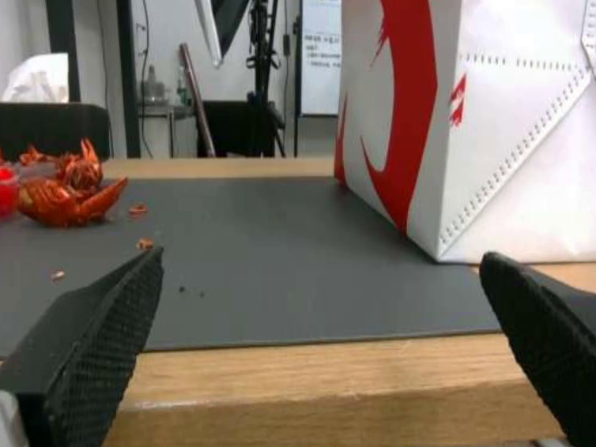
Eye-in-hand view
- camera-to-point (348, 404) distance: 5 inches
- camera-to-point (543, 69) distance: 9 inches
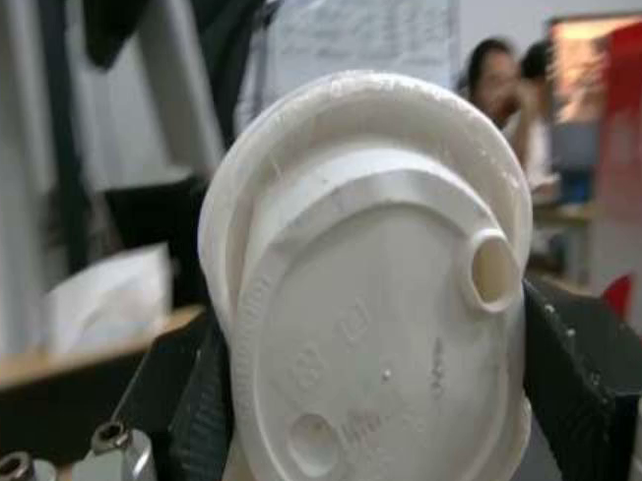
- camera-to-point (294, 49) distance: 99 inches
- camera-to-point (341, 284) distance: 4 inches
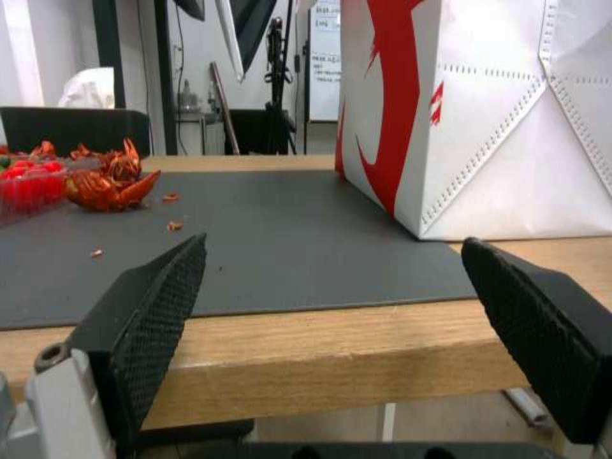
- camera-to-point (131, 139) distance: 25 inches
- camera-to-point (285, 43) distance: 76 inches
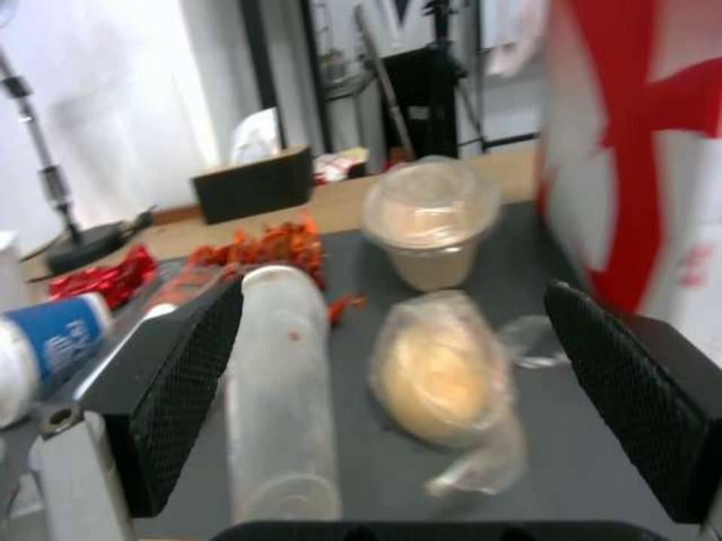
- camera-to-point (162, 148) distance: 31 inches
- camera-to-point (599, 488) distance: 8 inches
